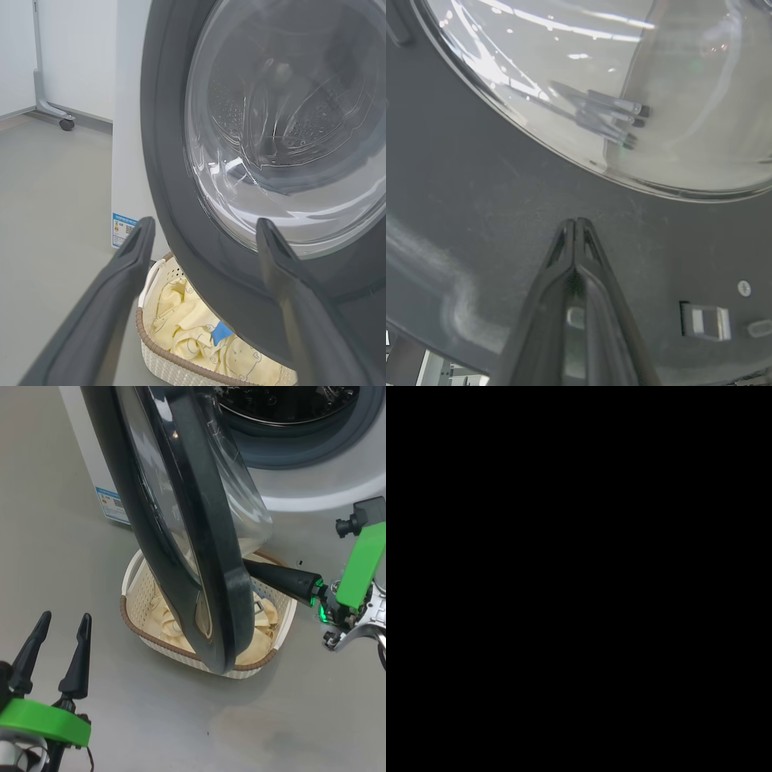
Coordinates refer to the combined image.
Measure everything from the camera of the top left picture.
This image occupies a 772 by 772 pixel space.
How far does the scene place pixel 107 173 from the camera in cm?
98.0

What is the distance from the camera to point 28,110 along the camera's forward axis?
1170 mm

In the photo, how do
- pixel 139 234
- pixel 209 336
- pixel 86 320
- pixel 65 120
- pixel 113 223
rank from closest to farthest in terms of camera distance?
pixel 86 320, pixel 139 234, pixel 209 336, pixel 113 223, pixel 65 120

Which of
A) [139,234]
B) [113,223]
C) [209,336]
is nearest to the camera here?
[139,234]

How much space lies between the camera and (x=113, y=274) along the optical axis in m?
0.082

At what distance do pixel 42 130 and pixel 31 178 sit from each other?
0.382 meters

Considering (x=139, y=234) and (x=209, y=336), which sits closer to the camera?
(x=139, y=234)

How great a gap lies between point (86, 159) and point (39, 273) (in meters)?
0.534

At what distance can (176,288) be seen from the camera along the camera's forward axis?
0.560 m

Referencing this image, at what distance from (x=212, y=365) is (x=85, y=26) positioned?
3.809 ft

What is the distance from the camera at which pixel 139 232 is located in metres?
0.099

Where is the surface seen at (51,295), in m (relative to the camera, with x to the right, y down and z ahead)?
(-0.300, 0.218, 0.573)

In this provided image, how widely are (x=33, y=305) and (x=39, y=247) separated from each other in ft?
0.530

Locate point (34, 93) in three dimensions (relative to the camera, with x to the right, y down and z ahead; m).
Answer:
(-0.697, -0.436, 1.165)

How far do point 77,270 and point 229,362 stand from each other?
1.293ft

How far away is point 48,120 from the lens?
4.087 ft

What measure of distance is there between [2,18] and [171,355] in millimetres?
1190

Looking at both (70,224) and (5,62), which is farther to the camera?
(5,62)

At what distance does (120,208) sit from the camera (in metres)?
0.592

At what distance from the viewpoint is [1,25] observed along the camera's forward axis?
0.918 m

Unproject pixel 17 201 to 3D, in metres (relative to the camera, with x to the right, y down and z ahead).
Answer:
(-0.517, 0.027, 0.789)

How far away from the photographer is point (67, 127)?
46.76 inches

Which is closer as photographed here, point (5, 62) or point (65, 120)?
point (5, 62)
